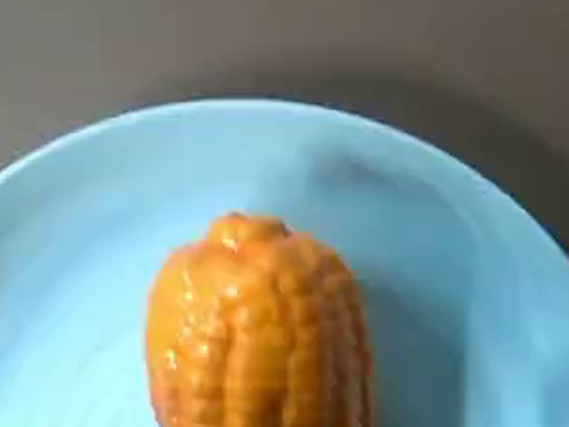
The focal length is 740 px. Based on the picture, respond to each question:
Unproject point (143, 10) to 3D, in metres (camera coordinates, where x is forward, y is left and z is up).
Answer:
(0.173, 0.032, 0.046)

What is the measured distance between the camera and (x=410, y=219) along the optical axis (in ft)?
0.542

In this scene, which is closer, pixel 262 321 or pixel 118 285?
pixel 262 321

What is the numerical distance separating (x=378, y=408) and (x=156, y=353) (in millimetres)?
62

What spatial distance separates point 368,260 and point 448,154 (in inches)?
1.22

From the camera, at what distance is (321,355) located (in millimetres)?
132

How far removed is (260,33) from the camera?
172 mm

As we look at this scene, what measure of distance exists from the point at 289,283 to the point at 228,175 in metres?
0.043

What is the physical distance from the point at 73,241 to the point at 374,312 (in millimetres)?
72

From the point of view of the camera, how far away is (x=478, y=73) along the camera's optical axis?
171 mm

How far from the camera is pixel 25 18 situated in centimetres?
17.4

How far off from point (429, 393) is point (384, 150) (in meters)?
0.059

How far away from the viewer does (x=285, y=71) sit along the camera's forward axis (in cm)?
17.2

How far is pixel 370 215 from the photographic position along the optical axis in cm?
16.7

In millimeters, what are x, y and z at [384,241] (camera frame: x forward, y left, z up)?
(168, -23, -7)

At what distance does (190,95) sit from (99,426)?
0.082 meters

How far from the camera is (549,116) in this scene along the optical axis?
0.560 ft

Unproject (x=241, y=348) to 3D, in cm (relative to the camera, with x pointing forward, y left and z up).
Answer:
(12.9, 0.7, -2.4)

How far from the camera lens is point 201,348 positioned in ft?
0.430

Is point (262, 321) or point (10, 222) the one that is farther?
point (10, 222)

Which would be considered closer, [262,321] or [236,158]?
[262,321]
